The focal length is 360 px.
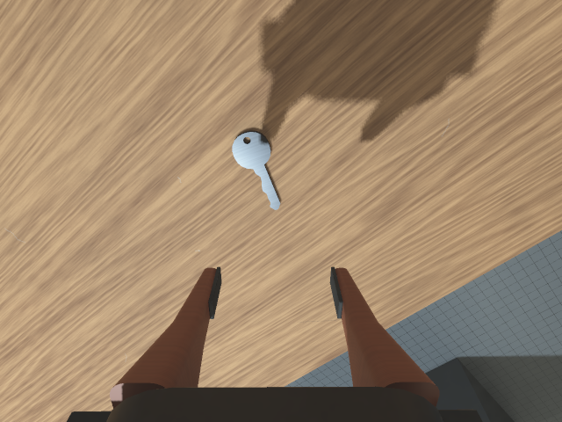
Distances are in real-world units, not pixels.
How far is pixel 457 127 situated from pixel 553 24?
61 mm

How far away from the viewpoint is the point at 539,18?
173mm

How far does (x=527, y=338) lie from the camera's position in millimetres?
1100

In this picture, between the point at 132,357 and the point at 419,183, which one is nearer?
the point at 419,183

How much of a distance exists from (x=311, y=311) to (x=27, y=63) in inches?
8.73

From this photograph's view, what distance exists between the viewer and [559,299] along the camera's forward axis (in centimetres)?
102.9

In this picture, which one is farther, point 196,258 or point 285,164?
point 196,258

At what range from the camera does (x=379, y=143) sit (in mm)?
202

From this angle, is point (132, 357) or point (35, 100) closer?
point (35, 100)

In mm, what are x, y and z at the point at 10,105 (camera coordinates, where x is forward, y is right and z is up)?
(193, -143, 56)

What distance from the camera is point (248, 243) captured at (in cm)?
23.3

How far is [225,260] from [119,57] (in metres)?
0.131

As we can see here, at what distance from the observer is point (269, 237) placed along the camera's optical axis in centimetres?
23.1

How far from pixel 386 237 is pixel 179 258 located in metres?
0.134

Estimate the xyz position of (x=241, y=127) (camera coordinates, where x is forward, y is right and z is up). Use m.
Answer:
(0.198, -0.022, 0.046)

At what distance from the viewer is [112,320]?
26.3 cm

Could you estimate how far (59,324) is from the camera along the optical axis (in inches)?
10.46
